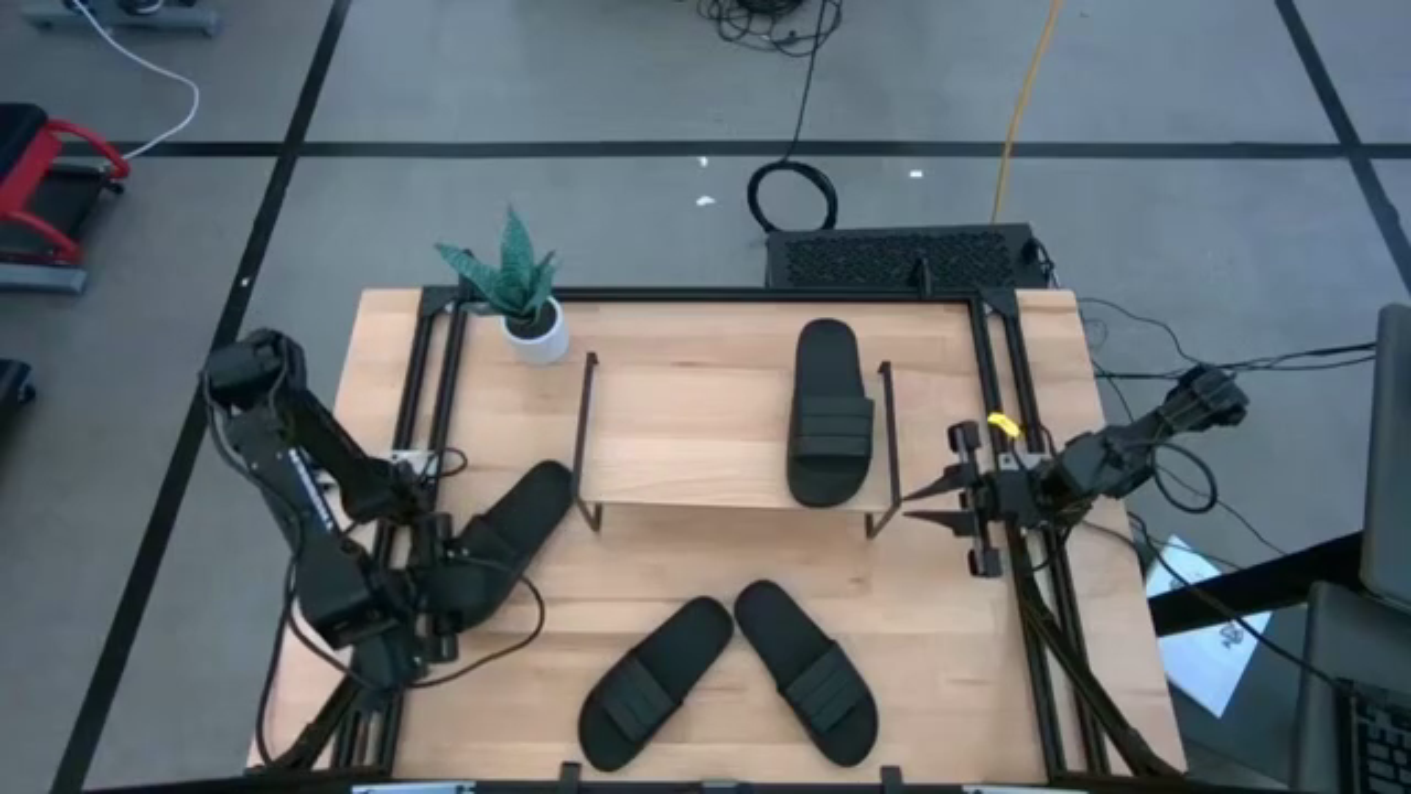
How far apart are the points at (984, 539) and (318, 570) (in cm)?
70.8
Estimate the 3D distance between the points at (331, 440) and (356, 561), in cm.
18.0
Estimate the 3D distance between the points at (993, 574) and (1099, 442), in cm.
18.2
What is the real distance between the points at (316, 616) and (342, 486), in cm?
22.4
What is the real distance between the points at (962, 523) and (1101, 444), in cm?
16.8
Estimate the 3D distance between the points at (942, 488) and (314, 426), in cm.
71.8
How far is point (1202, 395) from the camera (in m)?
0.856
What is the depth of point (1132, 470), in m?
0.807
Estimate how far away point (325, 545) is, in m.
0.689
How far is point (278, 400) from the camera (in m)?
0.684
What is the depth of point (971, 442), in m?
0.806
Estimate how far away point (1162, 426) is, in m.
0.839
